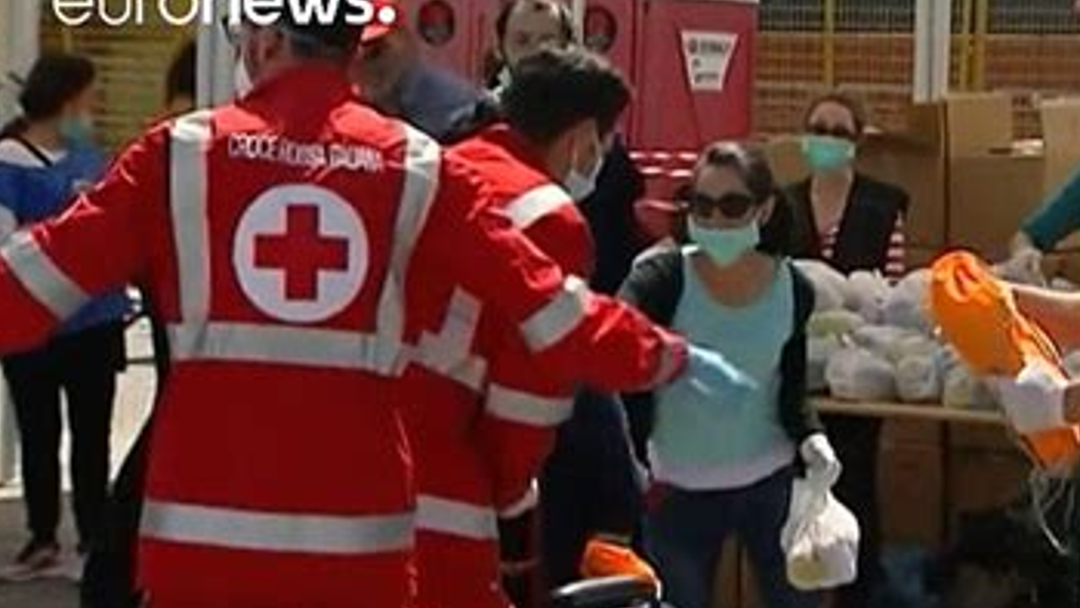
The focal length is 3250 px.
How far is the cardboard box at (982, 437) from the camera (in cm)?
1048.4
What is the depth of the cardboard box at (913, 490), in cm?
1064.1
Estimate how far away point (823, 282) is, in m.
9.922
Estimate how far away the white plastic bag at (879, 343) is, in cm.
960.2
